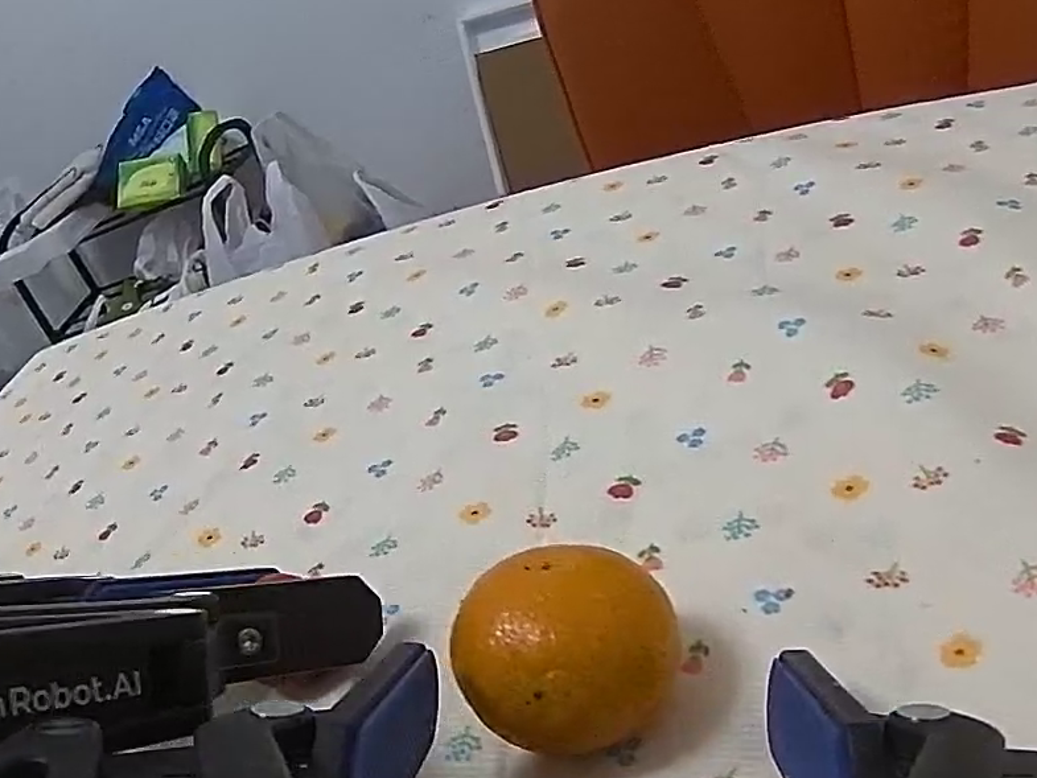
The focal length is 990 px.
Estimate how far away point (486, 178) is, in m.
1.872
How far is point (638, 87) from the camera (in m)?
0.790
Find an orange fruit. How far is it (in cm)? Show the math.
Location: (568, 641)
Opposite edges: (565, 544), (565, 754)
Span in pixels = 754 - 544 = 210 px
Physical span ~ 3.7 cm
Distance from the camera = focal length * physical span / span in pixels = 990 * 3.7 / 210 = 17.4 cm
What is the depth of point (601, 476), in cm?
23.9
